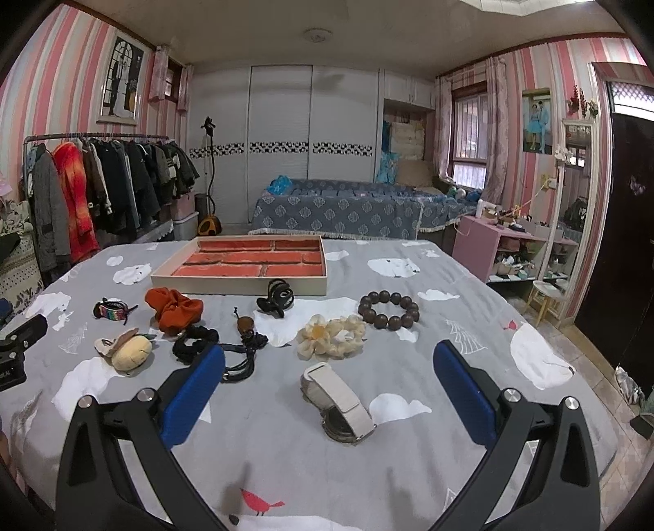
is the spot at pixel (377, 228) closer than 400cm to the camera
Yes
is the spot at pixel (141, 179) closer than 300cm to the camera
Yes
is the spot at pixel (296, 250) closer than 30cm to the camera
No
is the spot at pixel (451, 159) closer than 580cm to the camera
Yes
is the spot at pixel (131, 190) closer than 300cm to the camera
Yes
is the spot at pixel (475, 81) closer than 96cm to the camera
No
